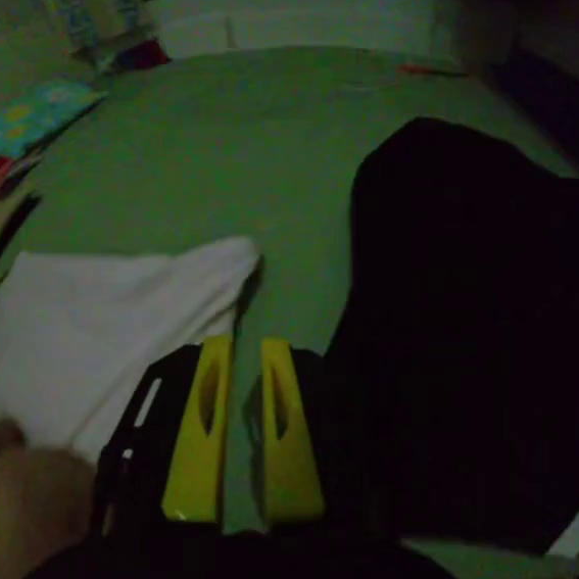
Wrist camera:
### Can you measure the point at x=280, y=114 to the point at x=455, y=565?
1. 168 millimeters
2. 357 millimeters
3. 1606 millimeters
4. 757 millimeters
4.

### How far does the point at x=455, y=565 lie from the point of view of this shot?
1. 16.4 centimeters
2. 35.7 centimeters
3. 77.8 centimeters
1.

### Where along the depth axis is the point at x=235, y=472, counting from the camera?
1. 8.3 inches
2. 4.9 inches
1.

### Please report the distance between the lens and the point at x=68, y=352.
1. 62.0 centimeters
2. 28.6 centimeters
2.

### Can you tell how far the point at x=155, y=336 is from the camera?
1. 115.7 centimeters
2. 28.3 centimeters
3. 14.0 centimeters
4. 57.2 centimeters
2.

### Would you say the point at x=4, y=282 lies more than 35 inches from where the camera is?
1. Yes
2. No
2.

